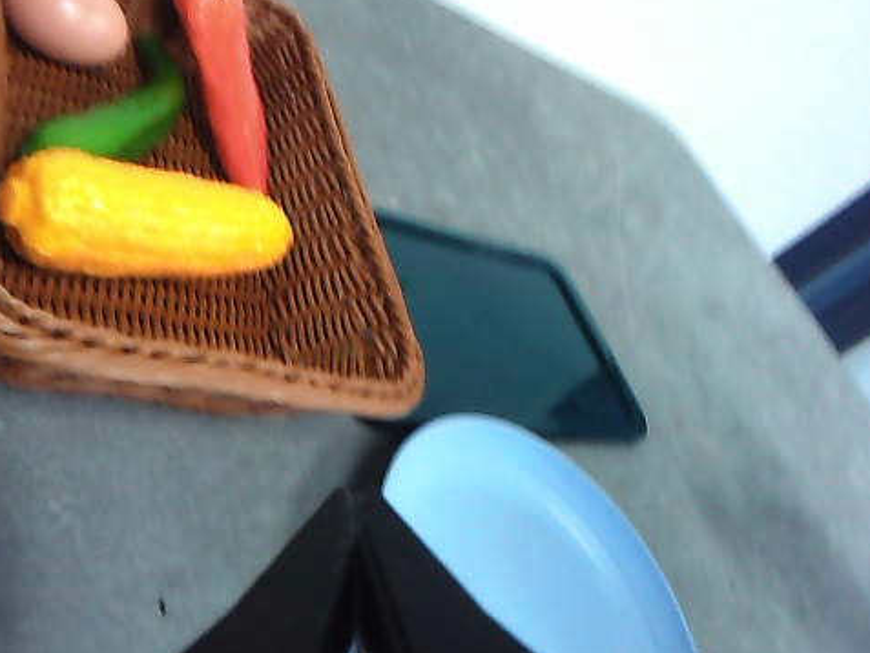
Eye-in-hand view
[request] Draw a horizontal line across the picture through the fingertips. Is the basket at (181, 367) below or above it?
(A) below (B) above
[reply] B
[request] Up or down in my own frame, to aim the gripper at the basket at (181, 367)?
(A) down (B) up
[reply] A
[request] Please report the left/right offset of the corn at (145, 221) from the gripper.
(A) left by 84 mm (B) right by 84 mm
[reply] A
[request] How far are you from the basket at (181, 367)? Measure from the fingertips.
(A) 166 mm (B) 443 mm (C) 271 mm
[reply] A
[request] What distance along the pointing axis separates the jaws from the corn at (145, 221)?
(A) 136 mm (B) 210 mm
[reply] B
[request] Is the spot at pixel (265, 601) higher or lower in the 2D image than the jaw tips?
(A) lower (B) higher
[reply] A
